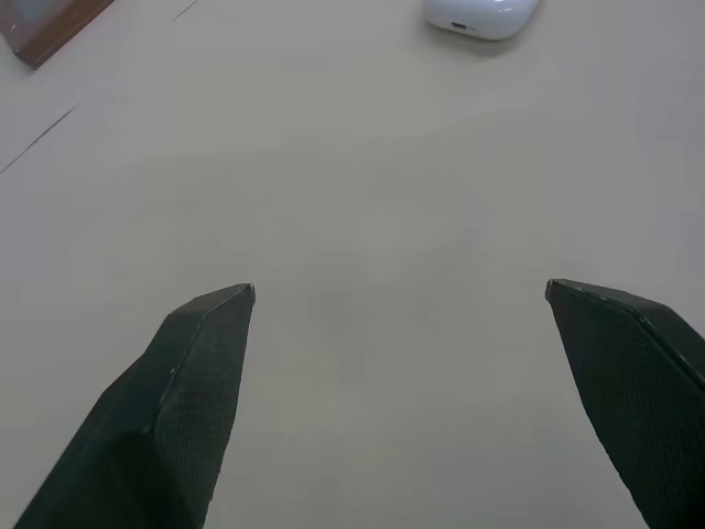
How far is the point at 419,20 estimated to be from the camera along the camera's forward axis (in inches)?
8.64

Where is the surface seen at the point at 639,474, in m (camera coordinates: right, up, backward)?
(0.045, -0.033, -0.067)

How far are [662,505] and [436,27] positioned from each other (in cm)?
21.6

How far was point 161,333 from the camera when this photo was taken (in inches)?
2.74

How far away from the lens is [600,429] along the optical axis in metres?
0.077

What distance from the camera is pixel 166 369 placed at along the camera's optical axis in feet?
0.201

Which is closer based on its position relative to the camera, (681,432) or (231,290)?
(681,432)

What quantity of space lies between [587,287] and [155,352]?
8.3 centimetres

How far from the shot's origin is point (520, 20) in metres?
0.194

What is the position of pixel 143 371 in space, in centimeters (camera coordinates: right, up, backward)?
(-3.0, -1.5, -6.1)

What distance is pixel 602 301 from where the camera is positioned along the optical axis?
0.260 feet

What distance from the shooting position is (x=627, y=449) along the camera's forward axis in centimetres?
7.0

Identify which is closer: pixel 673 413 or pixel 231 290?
pixel 673 413

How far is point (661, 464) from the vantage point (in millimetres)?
63

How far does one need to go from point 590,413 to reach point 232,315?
0.230ft

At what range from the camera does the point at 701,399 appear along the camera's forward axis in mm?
57

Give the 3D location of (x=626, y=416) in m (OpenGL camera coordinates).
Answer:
(0.045, -0.025, -0.070)
